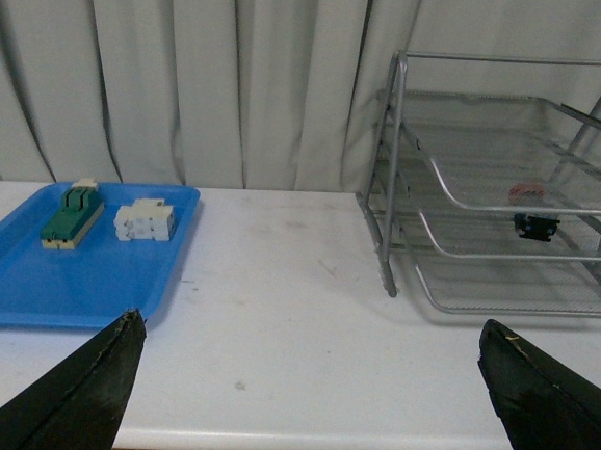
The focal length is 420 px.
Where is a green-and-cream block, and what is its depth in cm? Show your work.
Position in the image: (72, 216)
Opposite edges: (60, 208), (90, 229)
Size in the image = sqrt((90 - 60)**2 + (229 - 208)**2) = 37 px
True size ~ 5.3 cm
Depth = focal length * true size / size in the image = 420 * 5.3 / 37 = 60.2 cm
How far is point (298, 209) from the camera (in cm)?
69.0
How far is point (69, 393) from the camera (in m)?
0.07
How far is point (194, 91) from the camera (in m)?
0.63
